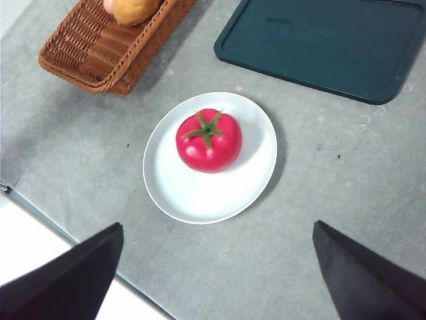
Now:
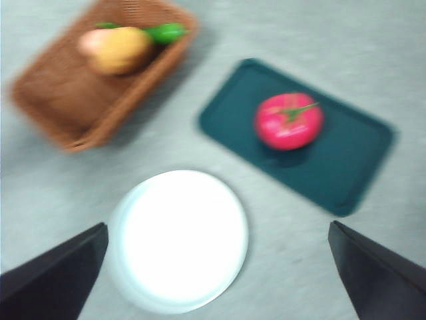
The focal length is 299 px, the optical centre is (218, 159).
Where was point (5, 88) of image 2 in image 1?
[39, 66]
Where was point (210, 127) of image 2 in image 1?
[228, 53]
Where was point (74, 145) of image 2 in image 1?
[98, 84]
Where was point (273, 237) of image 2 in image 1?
[307, 139]
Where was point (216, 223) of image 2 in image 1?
[245, 137]
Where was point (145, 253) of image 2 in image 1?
[177, 178]
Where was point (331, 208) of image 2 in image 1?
[368, 97]
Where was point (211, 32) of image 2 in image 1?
out of view
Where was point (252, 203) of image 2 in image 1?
[280, 112]
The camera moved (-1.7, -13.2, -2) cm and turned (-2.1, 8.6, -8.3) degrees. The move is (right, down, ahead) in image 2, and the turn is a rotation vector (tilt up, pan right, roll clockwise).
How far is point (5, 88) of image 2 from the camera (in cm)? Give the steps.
Match in image 1: (39, 66)
Lens distortion: small
With the camera's turn undone = (39, 66) rotated by (2.1, -8.6, 8.3) degrees = (-13, 11)
Parallax in y = 11 - 88 = -77 px
Pixels from centre = 11 - 159 = -148 px
Depth = (focal length * move down - pixels from centre * move ahead) / parallax = (299 * (-13.2) - (-148) * (-2)) / (-77) = (-3946.8 - 296) / (-77) = -4242.8 / (-77) = 55.1 cm
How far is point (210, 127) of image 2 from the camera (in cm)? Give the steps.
Match in image 1: (228, 53)
Lens distortion: small
With the camera's turn undone = (228, 53) rotated by (2.1, -8.6, 8.3) degrees = (199, 40)
Parallax in y = 40 - 127 = -87 px
Pixels from centre = 40 - 159 = -119 px
Depth = (focal length * move down - pixels from centre * move ahead) / parallax = (299 * (-13.2) - (-119) * (-2)) / (-87) = (-3946.8 - 238) / (-87) = -4184.8 / (-87) = 48.1 cm
